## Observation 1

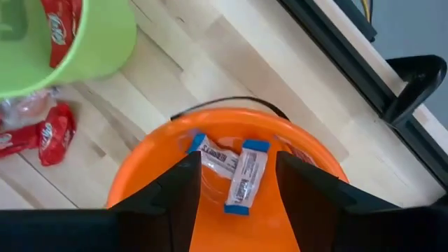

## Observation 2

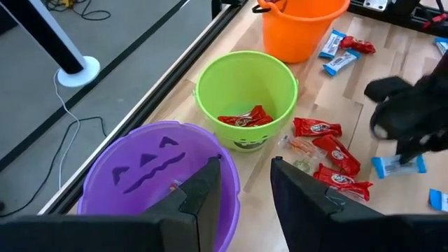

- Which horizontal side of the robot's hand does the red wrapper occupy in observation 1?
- left
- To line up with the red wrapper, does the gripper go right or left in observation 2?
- right
